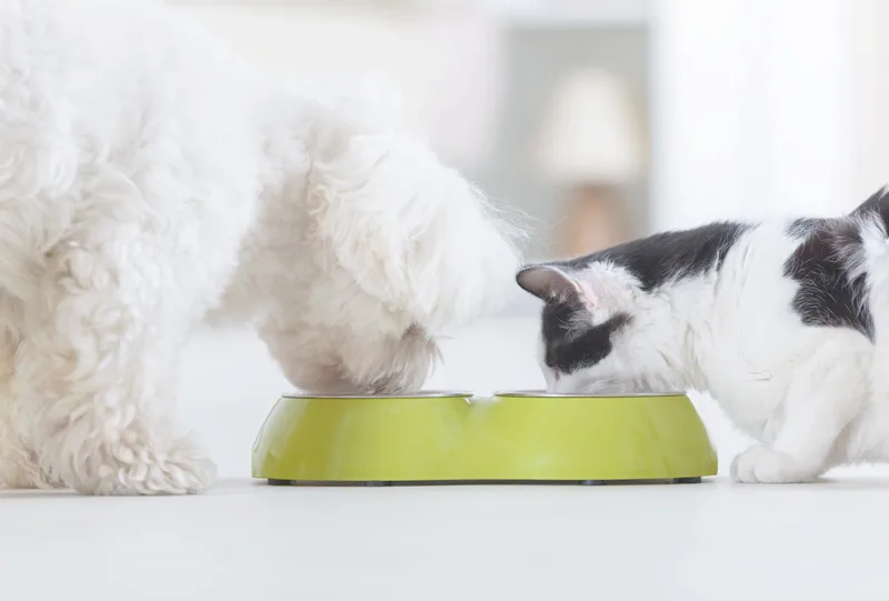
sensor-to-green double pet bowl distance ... 144 cm
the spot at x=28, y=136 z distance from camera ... 130 cm
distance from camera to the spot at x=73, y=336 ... 133 cm
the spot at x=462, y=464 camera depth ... 144 cm
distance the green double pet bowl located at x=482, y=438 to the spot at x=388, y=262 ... 15 cm
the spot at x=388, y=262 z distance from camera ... 143 cm
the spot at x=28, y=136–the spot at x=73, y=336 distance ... 14 cm
